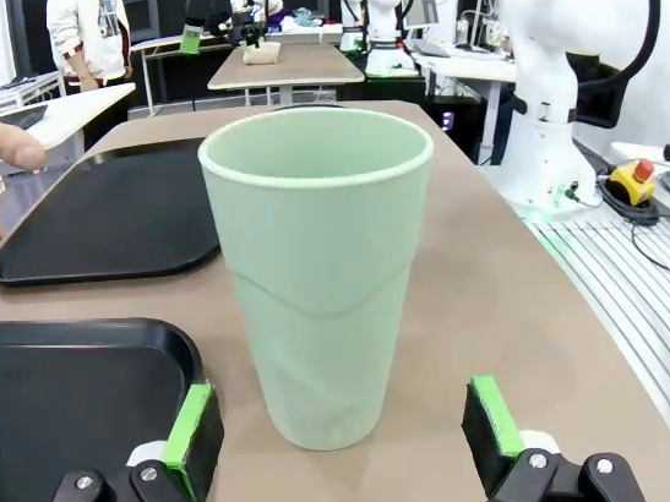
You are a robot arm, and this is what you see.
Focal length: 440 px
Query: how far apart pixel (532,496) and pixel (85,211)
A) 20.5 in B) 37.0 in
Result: A) 20.5 in
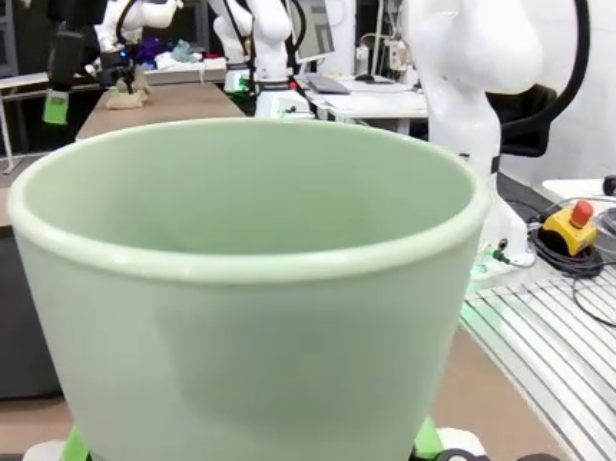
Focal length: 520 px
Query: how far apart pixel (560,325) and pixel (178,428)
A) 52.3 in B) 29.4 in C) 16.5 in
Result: B) 29.4 in
